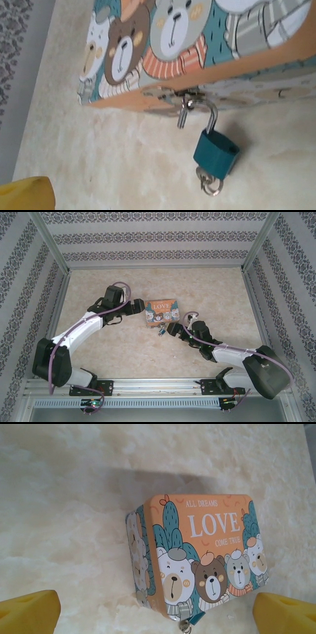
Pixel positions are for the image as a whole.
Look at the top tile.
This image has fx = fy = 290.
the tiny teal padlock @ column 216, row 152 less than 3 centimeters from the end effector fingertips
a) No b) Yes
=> a)
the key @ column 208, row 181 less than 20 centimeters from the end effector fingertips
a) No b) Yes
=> b)
